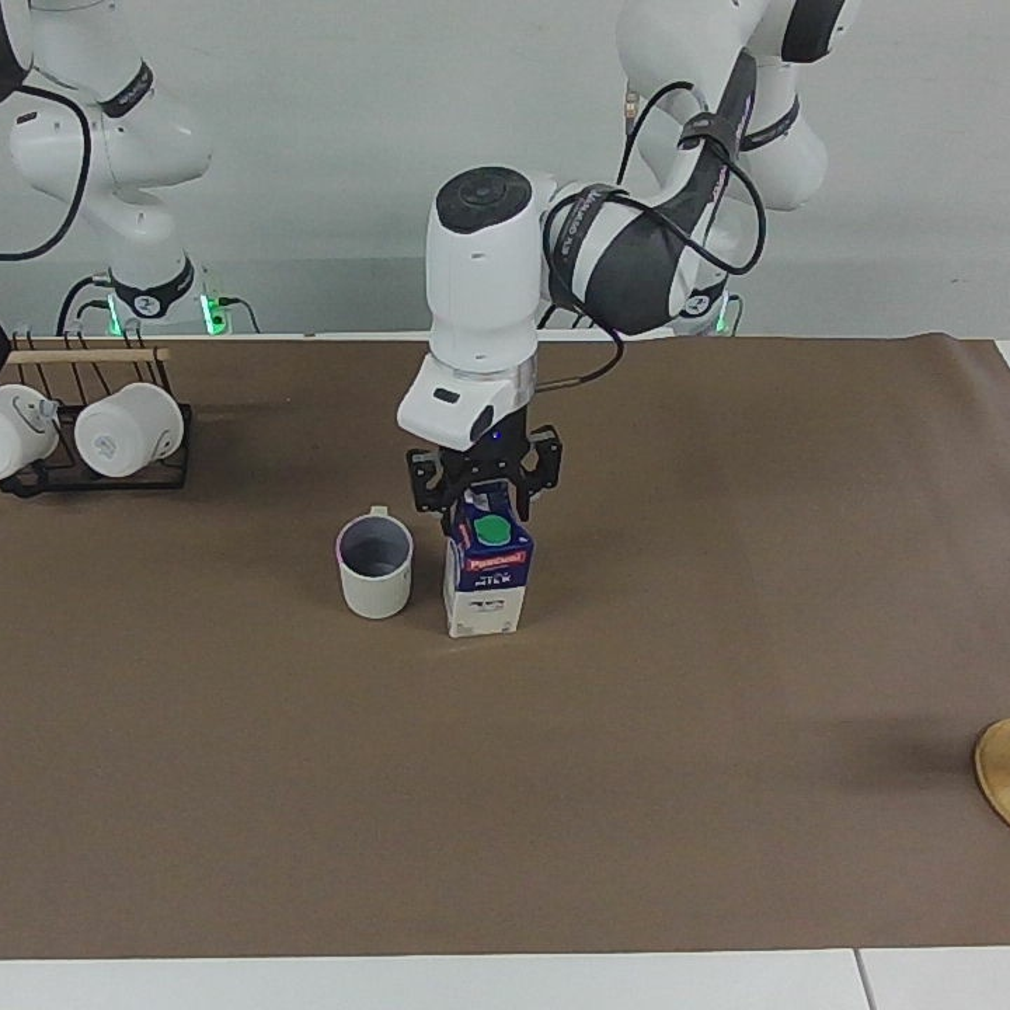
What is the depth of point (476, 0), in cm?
146.5
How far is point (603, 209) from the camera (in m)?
0.642
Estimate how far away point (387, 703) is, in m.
0.922
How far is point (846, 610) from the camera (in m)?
0.994
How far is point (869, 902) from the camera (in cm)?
81.5
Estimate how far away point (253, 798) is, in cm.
86.1
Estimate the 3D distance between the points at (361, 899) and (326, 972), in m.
0.067
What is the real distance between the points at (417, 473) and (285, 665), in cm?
30.4
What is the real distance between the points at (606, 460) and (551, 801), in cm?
45.4
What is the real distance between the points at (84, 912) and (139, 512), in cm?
45.6
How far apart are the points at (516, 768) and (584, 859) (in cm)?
10.7
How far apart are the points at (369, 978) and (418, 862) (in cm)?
10.8
